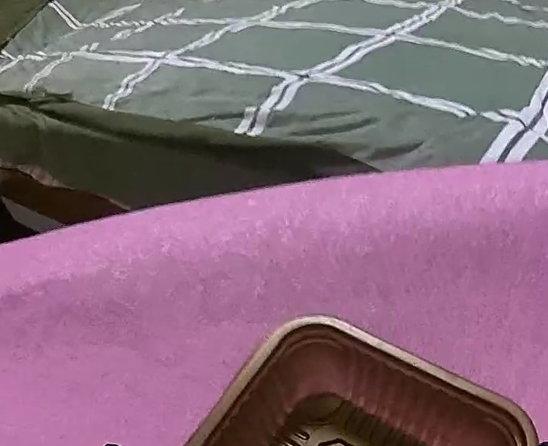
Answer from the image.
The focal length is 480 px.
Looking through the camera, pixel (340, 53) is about 80.2 centimeters away.
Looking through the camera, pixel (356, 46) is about 82.7 centimeters away.
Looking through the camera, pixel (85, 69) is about 97.9 centimeters away.
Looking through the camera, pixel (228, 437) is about 9.8 centimeters away.
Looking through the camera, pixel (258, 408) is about 10.4 centimeters away.
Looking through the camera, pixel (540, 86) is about 63.5 centimeters away.
